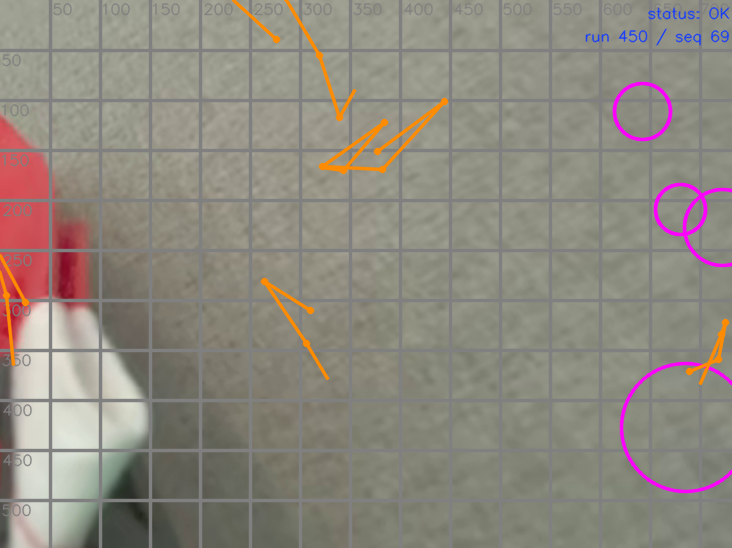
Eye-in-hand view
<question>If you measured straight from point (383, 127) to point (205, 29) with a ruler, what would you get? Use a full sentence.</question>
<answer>As the crow flies, point (383, 127) to point (205, 29) is 2.6 inches.</answer>
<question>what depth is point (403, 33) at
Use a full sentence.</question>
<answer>From the viewpoint of this photo, point (403, 33) is 7.2 inches away.</answer>
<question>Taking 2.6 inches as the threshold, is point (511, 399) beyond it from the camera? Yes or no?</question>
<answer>Yes.</answer>
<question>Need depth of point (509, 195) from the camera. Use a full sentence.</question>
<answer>The camera is separated from point (509, 195) by 6.0 inches.</answer>
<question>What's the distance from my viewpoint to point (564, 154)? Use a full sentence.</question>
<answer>Measured from the camera, point (564, 154) is 6.0 inches away.</answer>
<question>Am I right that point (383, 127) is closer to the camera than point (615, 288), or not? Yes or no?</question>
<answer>No.</answer>
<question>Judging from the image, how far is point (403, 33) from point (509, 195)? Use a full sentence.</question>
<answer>The Euclidean distance from point (403, 33) to point (509, 195) measures 1.9 inches.</answer>
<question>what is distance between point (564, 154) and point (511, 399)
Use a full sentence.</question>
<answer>A straight line from point (564, 154) to point (511, 399) would be 1.6 inches long.</answer>
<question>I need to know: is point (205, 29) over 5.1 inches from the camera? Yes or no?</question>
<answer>Yes.</answer>
